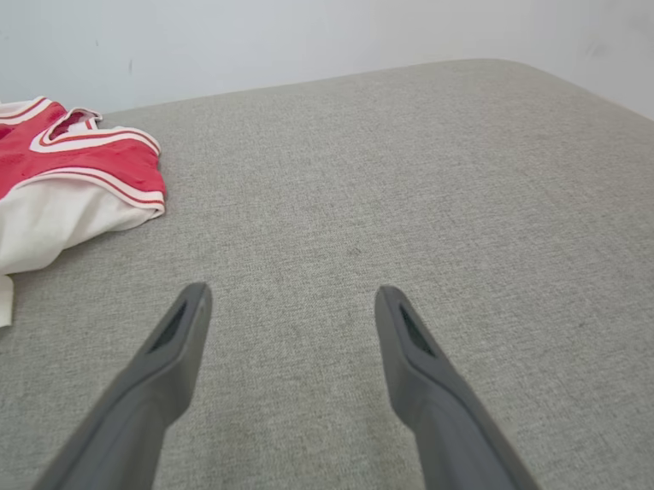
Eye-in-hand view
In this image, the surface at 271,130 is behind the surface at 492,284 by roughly 4.5 inches.
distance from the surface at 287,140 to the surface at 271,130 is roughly 0.9 inches
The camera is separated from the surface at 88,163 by 8.2 inches.
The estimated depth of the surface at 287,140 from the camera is 11.3 inches.
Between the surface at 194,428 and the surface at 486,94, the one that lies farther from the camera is the surface at 486,94.
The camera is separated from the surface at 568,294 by 7.3 inches.
